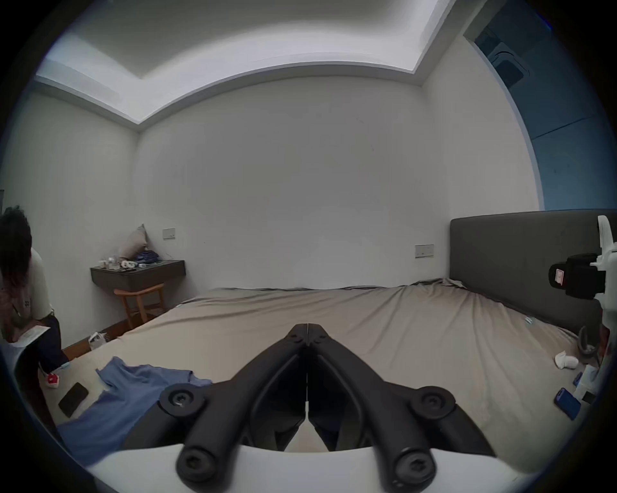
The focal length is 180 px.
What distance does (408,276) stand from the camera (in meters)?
1.263

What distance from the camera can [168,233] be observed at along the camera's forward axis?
4.515 feet

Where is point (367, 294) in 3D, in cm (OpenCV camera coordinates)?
(38.7, 31.1, 113.6)

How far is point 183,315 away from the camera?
0.811 meters

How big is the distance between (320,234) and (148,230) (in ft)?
5.682

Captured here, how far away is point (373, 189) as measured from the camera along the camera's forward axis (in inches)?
48.53

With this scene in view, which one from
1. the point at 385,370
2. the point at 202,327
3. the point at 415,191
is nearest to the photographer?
the point at 385,370

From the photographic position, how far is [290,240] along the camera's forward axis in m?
1.300

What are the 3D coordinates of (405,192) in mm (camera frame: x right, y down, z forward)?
(729, -411, 1215)

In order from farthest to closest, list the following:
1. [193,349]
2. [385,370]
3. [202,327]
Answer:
1. [202,327]
2. [193,349]
3. [385,370]

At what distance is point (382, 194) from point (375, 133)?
507 millimetres

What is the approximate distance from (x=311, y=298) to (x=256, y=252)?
0.536 m

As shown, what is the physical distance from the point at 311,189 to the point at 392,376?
118.5cm

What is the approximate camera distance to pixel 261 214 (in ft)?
4.265

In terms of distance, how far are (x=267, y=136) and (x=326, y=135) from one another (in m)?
0.457

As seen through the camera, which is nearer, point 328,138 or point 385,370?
point 385,370

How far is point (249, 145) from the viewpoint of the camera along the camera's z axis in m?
1.262

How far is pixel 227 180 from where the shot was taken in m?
1.296

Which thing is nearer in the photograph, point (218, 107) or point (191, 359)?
point (191, 359)

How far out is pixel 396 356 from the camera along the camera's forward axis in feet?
1.621

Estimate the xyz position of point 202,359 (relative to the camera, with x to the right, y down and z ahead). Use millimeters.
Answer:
(-372, 392, 489)

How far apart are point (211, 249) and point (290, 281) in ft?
2.299

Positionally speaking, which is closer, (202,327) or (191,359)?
(191,359)
